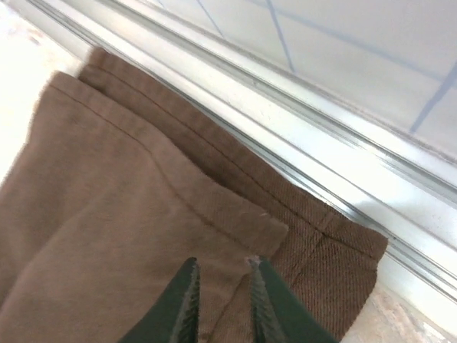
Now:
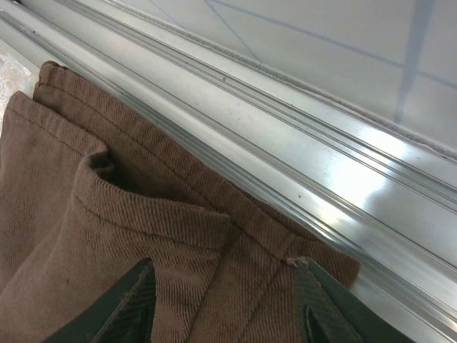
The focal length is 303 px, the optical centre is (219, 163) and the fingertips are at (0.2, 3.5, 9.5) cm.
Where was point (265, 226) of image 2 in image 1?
[308, 204]
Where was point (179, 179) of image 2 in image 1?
[228, 160]
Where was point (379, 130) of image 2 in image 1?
[395, 137]
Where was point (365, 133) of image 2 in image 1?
[381, 137]
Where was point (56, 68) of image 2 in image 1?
[106, 54]
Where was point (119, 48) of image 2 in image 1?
[154, 44]
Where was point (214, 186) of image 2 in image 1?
[259, 169]
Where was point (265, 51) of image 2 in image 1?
[306, 61]
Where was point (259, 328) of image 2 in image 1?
[301, 291]
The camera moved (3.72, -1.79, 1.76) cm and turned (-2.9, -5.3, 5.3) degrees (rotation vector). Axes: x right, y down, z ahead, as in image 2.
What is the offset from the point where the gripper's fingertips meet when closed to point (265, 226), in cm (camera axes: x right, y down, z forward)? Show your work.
Same point in image 1: (308, 204)
Lens distortion: small
Corrected for the turn = (308, 204) rotated by (2.9, 5.3, -5.3) degrees = (342, 180)
Disparity in x = 342 - 265 = 77 px
Pixels from centre = 342 - 219 = 123 px
Depth = (focal length * move right - pixels from centre * move ahead) / disparity = (303 * 3.72 - 123 * 1.76) / 77 = (1127.16 - 216.48) / 77 = 910.68 / 77 = 11.8 cm
Right of the camera = (x - centre x) * depth / focal length = (265 - 219) * 11.8 / 303 = 1.8 cm
Down from the camera = (y - centre y) * depth / focal length = (226 - 163) * 11.8 / 303 = 2.5 cm
Offset = (right, down, depth) - fingertips = (1.8, 2.5, 11.8) - (0.2, 3.5, 9.5) = (1.6, -1.0, 2.3) cm
Between the fingers? no
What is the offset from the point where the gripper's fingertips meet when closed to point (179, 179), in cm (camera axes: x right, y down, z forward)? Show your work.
Same point in image 1: (228, 160)
Lens distortion: small
Corrected for the turn = (228, 160) rotated by (2.9, 5.3, -5.3) degrees = (255, 142)
Disparity in x = 255 - 179 = 76 px
Pixels from centre = 255 - 219 = 36 px
Depth = (focal length * move right - pixels from centre * move ahead) / disparity = (303 * 3.72 - 36 * 1.76) / 76 = (1127.16 - 63.36) / 76 = 1063.8 / 76 = 14.0 cm
Right of the camera = (x - centre x) * depth / focal length = (179 - 219) * 14.0 / 303 = -1.8 cm
Down from the camera = (y - centre y) * depth / focal length = (179 - 163) * 14.0 / 303 = 0.7 cm
Offset = (right, down, depth) - fingertips = (-1.8, 0.7, 14.0) - (0.2, 3.5, 9.5) = (-2.0, -2.8, 4.5) cm
Between the fingers? no
